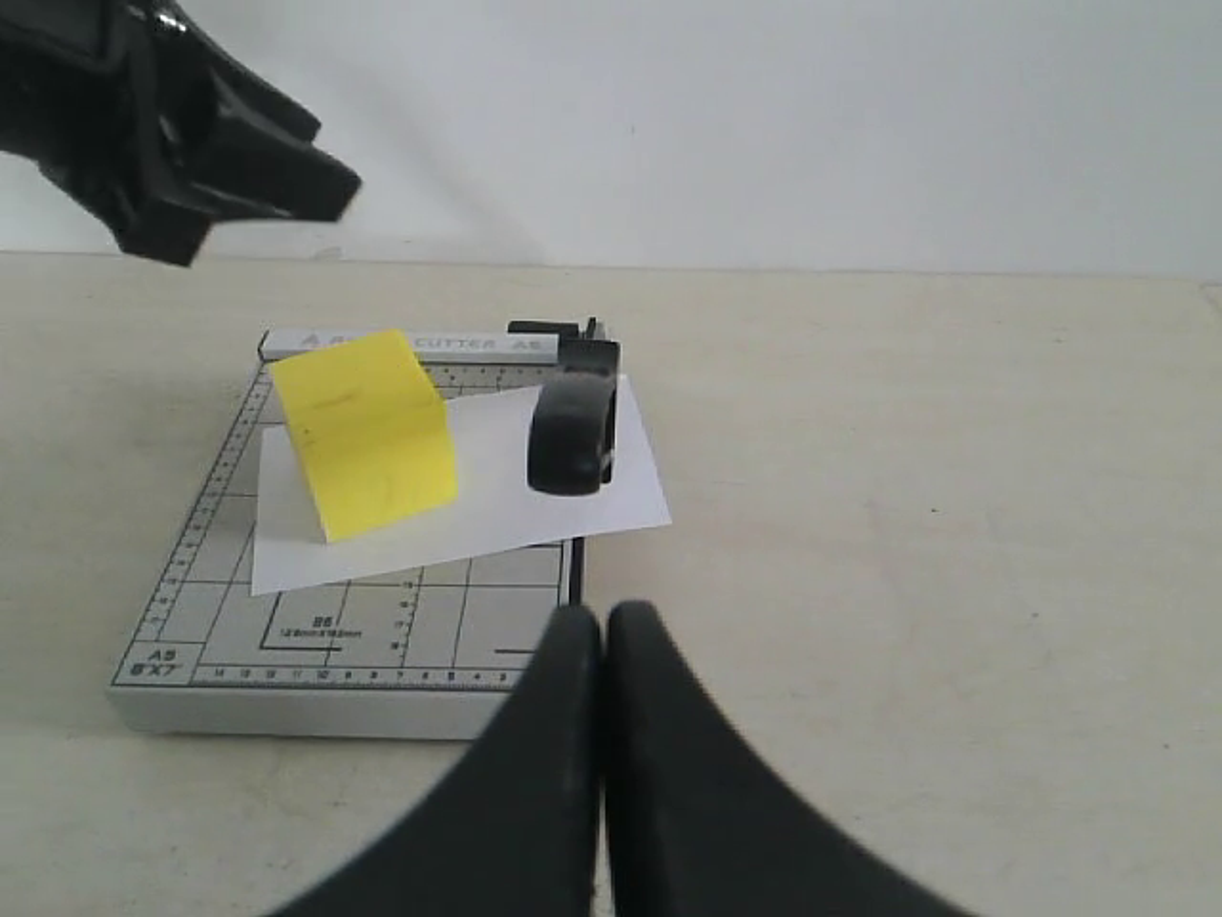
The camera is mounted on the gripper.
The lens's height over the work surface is 36 centimeters.
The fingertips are 26 centimeters off the work surface.
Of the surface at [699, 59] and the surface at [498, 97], the surface at [498, 97] is lower.
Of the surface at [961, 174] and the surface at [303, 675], the surface at [303, 675] is lower.
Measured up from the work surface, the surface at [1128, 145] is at 10 centimeters.
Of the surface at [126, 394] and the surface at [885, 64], the surface at [885, 64] is higher.
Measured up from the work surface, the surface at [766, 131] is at 10 centimeters.
